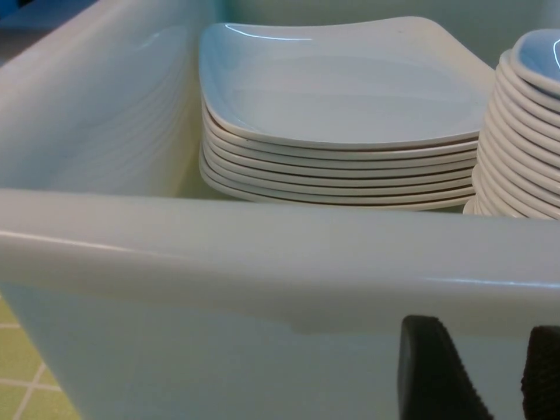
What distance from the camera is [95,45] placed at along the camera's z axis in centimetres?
27.3

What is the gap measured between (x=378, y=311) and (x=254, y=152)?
220mm

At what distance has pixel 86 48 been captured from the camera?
10.40 inches

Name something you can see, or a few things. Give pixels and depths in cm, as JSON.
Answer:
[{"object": "white tub", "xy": [210, 251], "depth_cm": 12.2}]

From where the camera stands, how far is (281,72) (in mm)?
432

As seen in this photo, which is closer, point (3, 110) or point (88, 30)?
point (3, 110)

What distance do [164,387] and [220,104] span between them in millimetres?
194

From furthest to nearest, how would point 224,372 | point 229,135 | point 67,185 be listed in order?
1. point 229,135
2. point 67,185
3. point 224,372

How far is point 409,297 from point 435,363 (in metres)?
0.023

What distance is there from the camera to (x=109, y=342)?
0.187 meters

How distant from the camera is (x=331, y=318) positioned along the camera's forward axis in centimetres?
11.9

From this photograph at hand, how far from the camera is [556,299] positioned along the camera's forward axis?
111mm

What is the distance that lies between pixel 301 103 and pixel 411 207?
0.113m

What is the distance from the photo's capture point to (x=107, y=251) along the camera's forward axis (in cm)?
12.3

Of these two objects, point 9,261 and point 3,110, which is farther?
point 3,110

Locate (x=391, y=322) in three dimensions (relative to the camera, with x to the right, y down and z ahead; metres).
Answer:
(0.025, 0.025, 0.117)

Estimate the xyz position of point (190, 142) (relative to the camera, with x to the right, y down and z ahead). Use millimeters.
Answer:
(-69, -52, 412)

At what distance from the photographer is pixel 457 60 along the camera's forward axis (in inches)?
17.27
